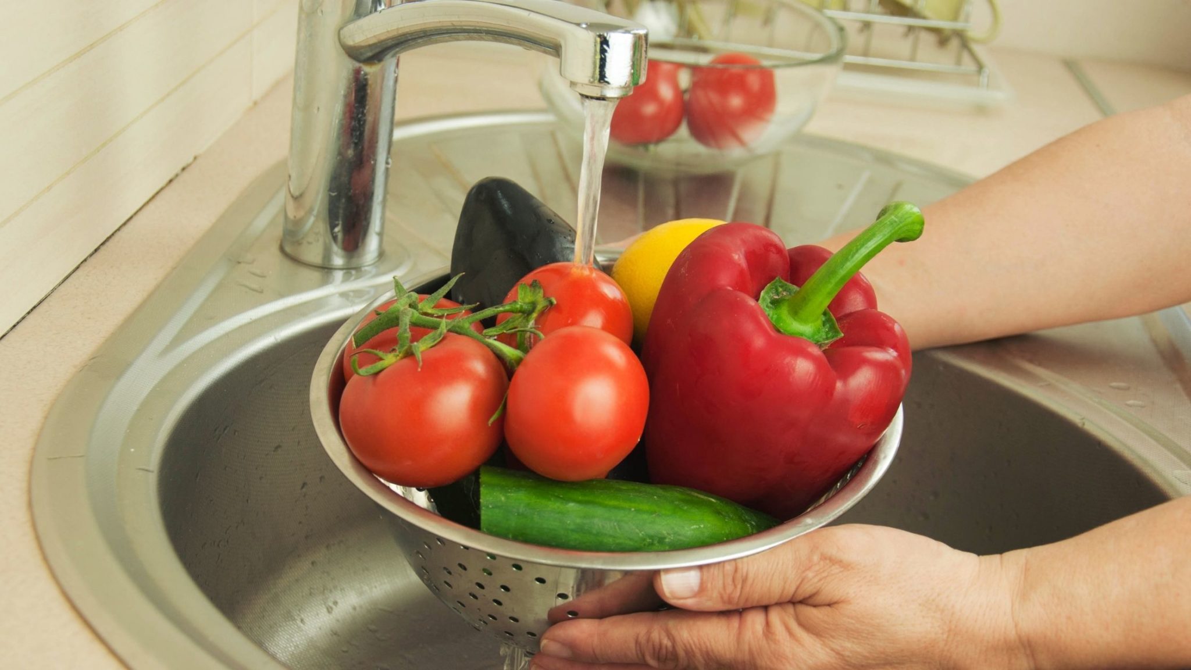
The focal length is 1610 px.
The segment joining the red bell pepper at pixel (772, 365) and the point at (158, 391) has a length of 28.4 centimetres.
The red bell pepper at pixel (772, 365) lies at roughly 62.0 centimetres from the camera.
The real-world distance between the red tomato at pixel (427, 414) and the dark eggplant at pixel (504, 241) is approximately 17.3 centimetres.
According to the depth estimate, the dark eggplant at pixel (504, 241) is 75.0 centimetres from the camera.
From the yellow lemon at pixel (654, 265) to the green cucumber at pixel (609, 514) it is 16.0 centimetres.
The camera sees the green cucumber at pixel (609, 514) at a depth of 61.1 centimetres.
